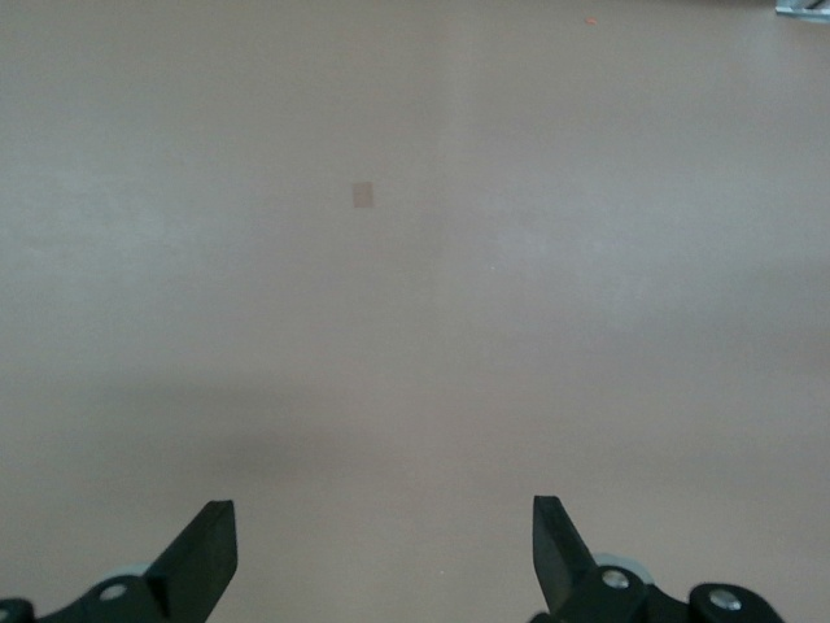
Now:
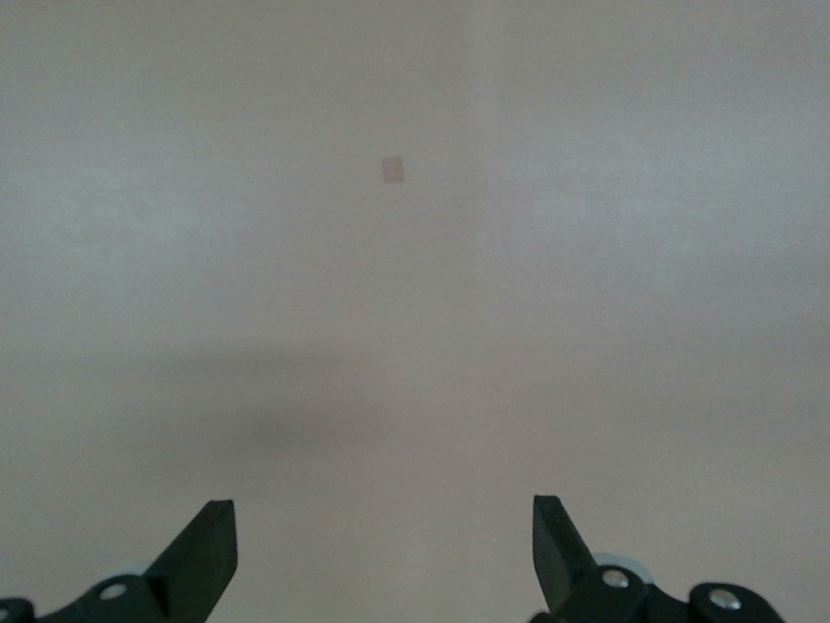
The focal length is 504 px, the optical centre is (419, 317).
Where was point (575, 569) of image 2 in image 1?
on the gripper
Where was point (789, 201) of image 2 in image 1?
[736, 251]
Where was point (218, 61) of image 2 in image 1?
[198, 77]
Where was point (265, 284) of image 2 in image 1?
[227, 298]
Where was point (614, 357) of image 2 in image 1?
[569, 391]
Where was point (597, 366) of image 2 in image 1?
[552, 399]
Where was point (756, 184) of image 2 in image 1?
[707, 233]
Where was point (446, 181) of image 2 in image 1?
[414, 209]
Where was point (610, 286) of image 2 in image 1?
[567, 321]
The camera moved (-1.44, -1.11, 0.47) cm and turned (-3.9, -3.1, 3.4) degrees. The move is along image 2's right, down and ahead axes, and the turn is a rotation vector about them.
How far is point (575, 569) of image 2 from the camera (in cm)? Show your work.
In image 1: it moves with the camera, so can't triangulate
Depth by eye: about 11.4 cm
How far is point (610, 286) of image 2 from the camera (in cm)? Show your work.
In image 1: (567, 321)
Lens distortion: small
With the camera's turn undone = (567, 321) rotated by (3.9, 3.1, -3.4) degrees = (596, 277)
Parallax in x = 596 - 610 = -14 px
Pixels from centre = 596 - 419 = 177 px
Depth = (focal length * move right - pixels from centre * move ahead) / parallax = (504 * (-1.44) - 177 * 0.47) / (-14) = (-725.76 - 83.19) / (-14) = -808.95 / (-14) = 57.8 cm
